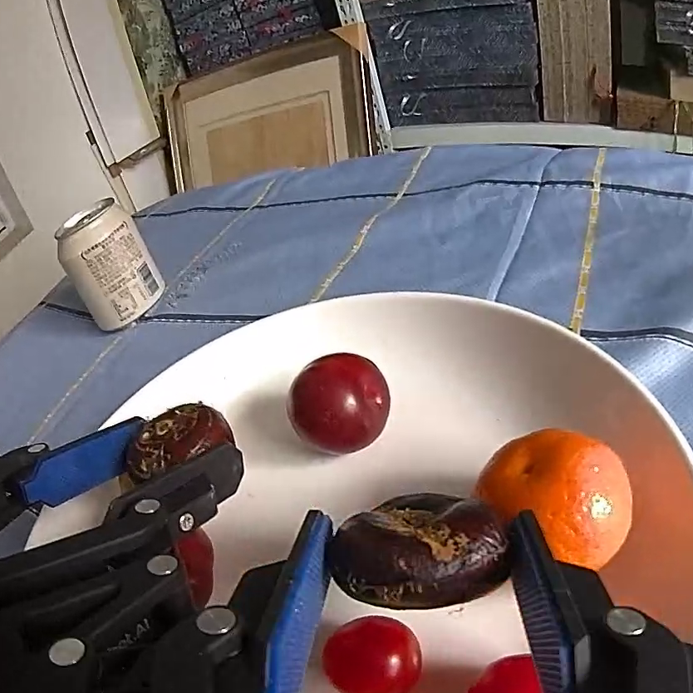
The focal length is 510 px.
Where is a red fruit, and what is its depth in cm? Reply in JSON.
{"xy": [341, 393], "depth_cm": 18.7}
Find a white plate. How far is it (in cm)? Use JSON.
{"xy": [489, 393], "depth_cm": 20.7}
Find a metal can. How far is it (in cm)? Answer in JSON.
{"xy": [105, 258], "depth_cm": 30.2}
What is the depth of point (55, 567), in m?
0.089
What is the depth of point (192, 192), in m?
0.520
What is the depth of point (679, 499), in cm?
13.5
